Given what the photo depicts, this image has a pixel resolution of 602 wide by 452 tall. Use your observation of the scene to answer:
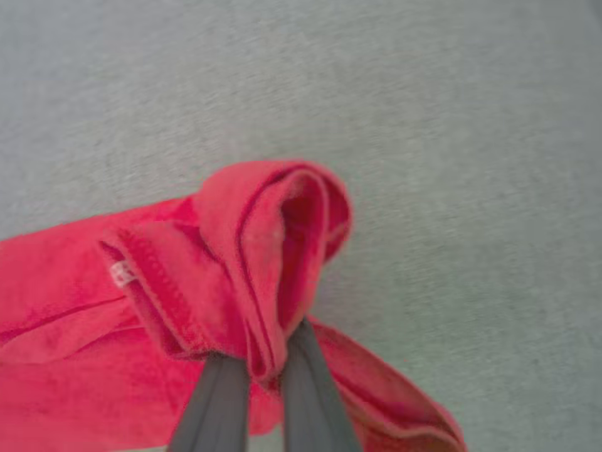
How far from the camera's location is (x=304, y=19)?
205 mm

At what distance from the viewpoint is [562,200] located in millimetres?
173

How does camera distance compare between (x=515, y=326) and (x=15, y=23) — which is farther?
(x=15, y=23)

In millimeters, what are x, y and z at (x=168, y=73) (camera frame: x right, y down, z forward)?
(-85, -98, 196)

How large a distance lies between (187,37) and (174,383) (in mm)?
212

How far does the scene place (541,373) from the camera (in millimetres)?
155

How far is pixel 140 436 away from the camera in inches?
5.71

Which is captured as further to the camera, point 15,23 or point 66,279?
point 15,23

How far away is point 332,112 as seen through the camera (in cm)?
19.0

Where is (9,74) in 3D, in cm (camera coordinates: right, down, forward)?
(-22.3, -11.8, 21.5)

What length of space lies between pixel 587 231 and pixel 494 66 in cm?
10.3

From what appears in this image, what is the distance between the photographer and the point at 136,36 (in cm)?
20.8

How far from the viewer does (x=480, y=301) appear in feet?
0.541

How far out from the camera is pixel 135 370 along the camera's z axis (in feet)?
0.499

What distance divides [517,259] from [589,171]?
0.061 meters

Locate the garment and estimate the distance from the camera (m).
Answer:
[50,301], 0.160 m

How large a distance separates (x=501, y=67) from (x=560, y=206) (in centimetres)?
8.5
